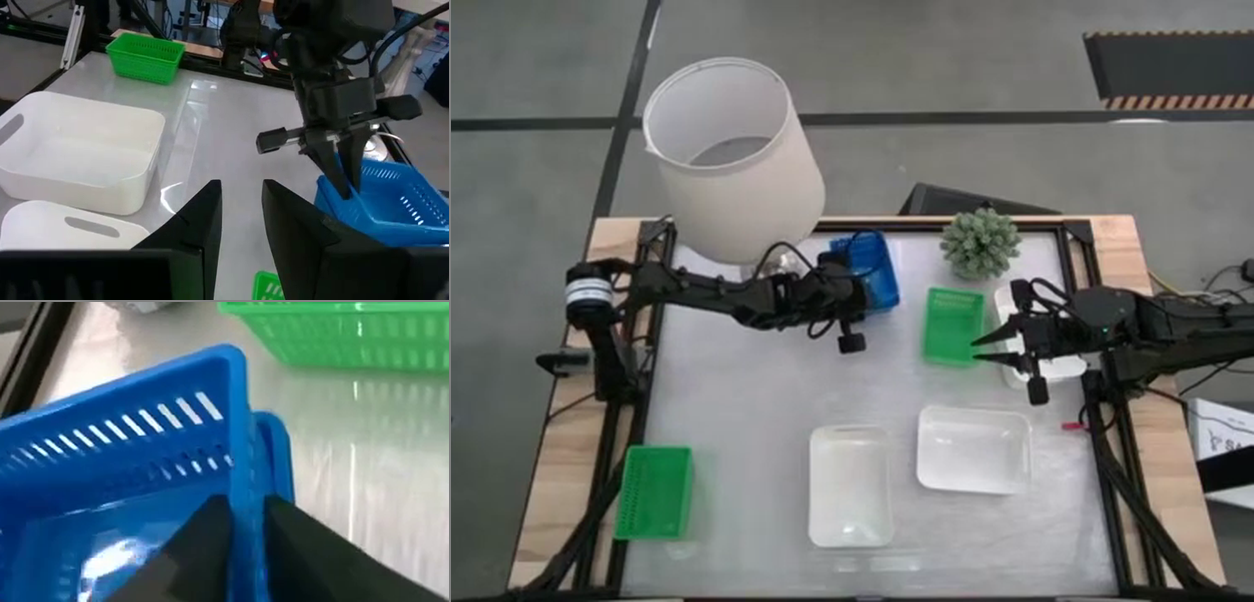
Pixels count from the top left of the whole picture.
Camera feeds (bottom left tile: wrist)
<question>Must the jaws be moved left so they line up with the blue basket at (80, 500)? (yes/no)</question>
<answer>Yes.</answer>
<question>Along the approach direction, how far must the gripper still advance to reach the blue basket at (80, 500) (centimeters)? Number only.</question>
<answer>8.2</answer>
